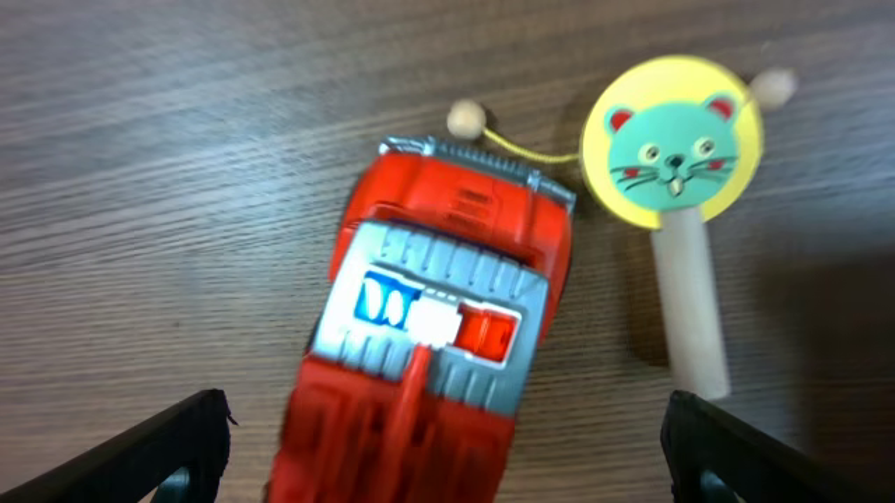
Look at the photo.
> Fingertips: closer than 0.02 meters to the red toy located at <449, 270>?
nope
